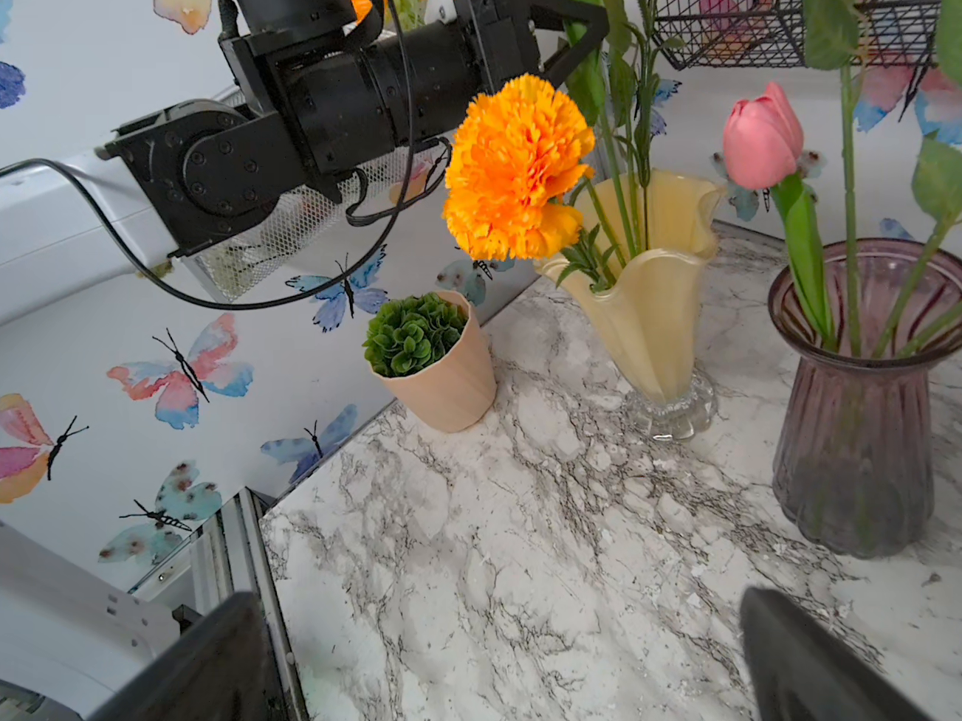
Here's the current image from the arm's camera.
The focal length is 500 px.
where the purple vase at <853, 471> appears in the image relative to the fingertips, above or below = above
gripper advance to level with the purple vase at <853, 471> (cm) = 18.9
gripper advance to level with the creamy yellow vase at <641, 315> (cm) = 28.3
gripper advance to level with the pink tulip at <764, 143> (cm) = 19.3
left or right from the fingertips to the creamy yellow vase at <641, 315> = right
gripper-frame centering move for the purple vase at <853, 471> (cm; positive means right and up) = (23.0, -12.4)
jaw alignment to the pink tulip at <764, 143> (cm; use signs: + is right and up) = (13.1, 6.1)
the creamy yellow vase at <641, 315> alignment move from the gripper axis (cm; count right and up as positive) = (11.2, -6.4)
